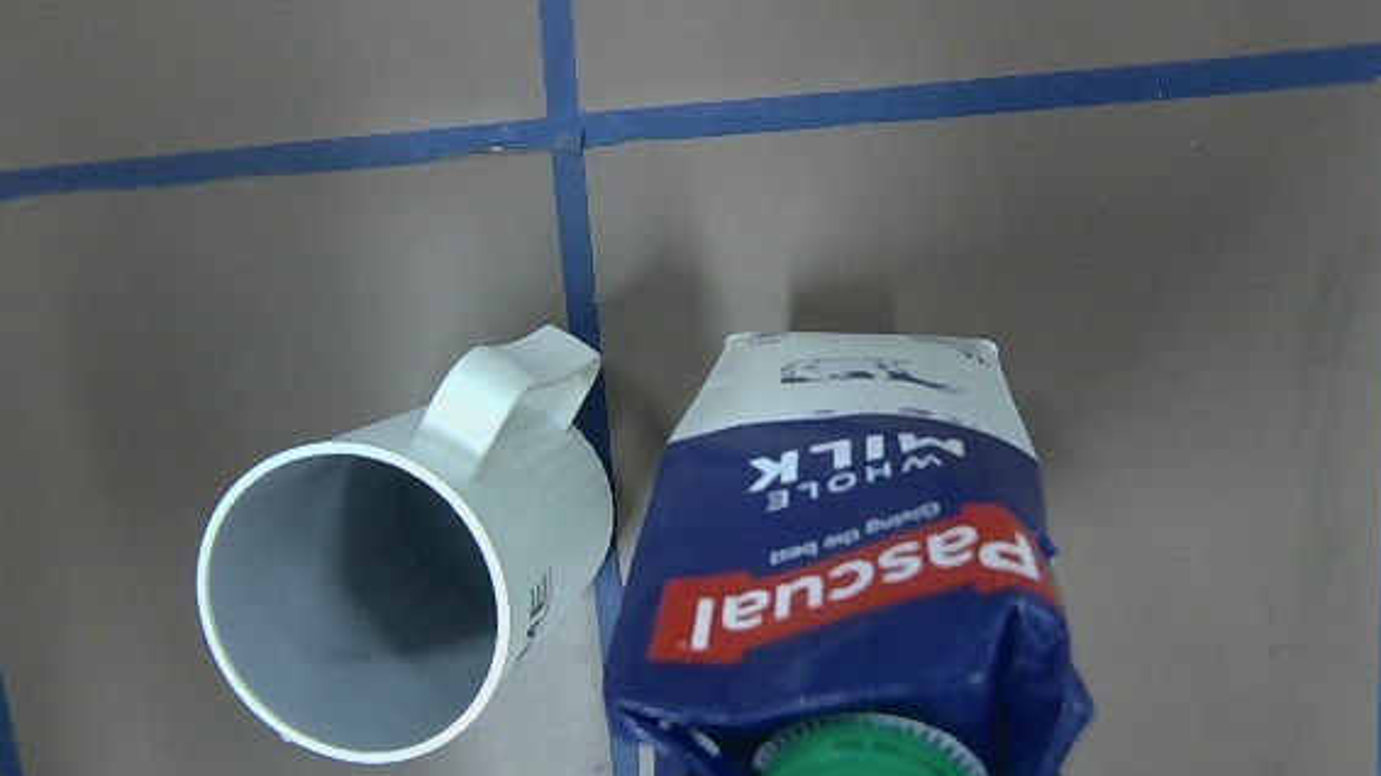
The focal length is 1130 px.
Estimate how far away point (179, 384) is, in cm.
37.8
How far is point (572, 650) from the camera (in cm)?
38.0
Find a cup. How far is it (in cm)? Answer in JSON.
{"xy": [381, 569], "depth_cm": 35.3}
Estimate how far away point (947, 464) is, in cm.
18.6
